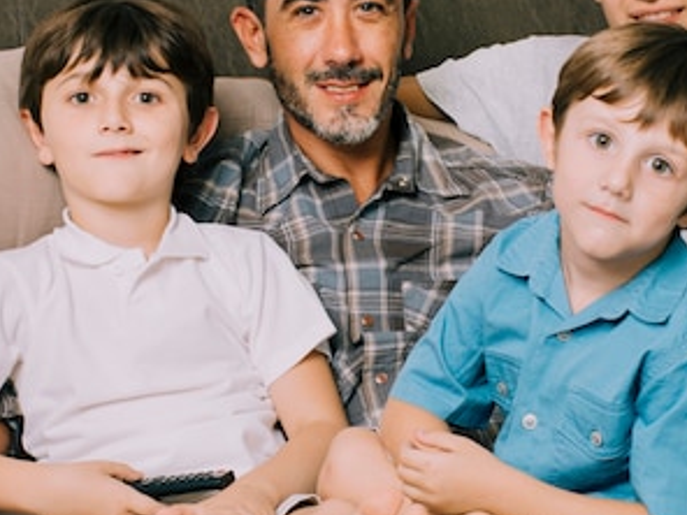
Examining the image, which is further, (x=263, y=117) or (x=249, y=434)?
(x=263, y=117)

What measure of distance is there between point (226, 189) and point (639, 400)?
0.62m

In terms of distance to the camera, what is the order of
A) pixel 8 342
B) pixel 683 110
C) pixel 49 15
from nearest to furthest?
1. pixel 683 110
2. pixel 8 342
3. pixel 49 15

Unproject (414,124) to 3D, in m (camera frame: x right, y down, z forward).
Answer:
(0.08, -0.16, 1.84)

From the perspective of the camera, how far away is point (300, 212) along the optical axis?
5.73 ft

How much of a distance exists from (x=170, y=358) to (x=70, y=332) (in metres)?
0.10

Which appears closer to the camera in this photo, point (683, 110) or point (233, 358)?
point (683, 110)

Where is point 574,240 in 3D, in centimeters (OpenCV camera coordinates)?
(19, -1, 132)

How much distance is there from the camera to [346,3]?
5.75 ft

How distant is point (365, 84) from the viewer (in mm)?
1750

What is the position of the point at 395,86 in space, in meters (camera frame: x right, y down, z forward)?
(0.06, -0.19, 1.78)

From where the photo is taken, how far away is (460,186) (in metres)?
1.80

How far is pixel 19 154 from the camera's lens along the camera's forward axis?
1.64 m

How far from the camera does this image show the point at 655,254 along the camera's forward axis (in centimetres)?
134

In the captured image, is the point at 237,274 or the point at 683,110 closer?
the point at 683,110

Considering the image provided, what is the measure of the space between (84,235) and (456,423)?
0.42 meters

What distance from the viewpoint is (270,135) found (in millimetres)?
1786

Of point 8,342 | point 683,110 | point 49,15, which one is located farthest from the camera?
point 49,15

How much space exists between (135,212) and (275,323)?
178 mm

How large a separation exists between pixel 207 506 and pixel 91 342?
249 millimetres

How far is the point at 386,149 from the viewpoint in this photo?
1830 mm

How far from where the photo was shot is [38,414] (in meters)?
1.54

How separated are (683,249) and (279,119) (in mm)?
616
